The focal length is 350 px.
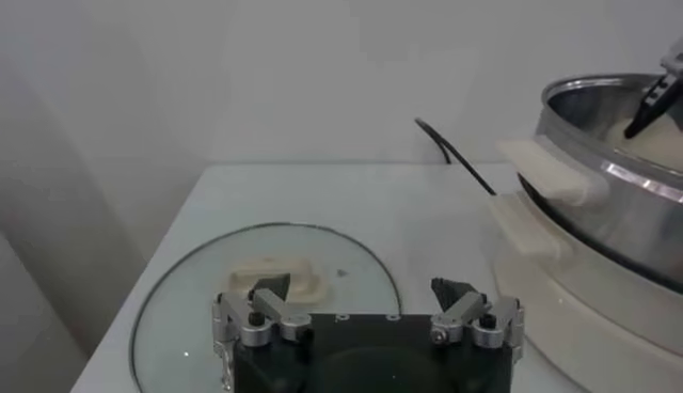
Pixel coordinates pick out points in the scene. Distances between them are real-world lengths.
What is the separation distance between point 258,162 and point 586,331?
537mm

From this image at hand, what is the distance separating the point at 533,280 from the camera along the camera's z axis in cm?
33.9

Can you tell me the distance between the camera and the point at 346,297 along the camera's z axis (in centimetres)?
39.6

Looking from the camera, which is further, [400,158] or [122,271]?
[122,271]

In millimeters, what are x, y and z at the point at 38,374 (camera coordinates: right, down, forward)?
(-522, 302, 598)

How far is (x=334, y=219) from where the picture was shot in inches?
20.40

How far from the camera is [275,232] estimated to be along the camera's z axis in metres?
0.48

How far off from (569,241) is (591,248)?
1.9 cm

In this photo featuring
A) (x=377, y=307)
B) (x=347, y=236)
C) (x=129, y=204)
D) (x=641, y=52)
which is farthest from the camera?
(x=129, y=204)

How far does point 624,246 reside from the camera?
0.25m

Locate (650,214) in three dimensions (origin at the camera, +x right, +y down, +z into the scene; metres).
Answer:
(0.201, 0.011, 0.228)

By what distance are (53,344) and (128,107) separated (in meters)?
0.45

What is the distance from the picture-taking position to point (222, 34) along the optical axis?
0.53 metres

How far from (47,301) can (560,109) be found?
841 mm

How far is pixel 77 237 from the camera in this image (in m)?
0.72

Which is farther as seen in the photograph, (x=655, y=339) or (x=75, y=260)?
(x=75, y=260)

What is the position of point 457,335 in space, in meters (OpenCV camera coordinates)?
(0.048, 0.058, 0.147)

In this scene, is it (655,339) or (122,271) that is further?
(122,271)

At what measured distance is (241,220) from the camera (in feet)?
1.67

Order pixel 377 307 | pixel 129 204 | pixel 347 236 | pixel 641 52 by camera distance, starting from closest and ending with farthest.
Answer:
pixel 377 307
pixel 347 236
pixel 641 52
pixel 129 204

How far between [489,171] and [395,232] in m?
0.27

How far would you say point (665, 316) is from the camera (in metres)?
0.24

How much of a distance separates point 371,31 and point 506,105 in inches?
10.55
